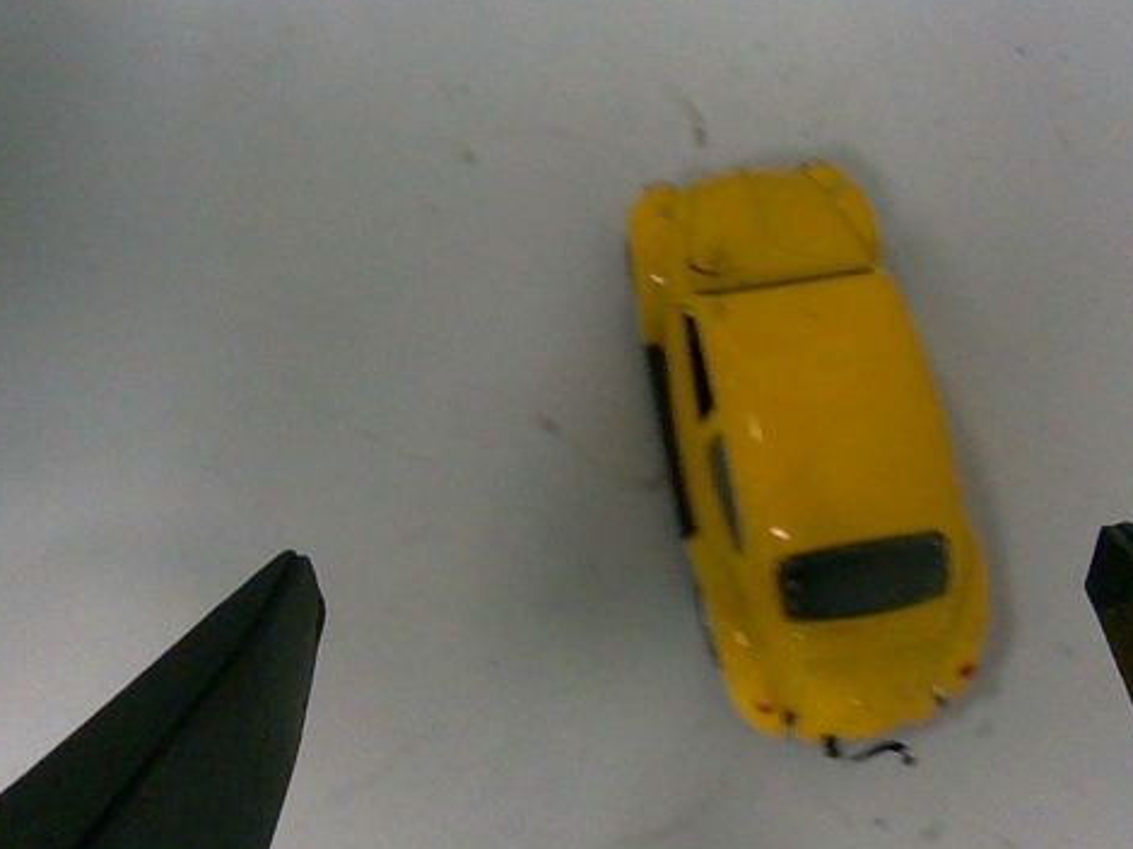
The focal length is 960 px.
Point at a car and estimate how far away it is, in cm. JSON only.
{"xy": [835, 551], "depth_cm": 13.9}
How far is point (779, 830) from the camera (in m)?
0.155
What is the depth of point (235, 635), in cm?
8.6
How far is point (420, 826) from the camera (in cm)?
15.4
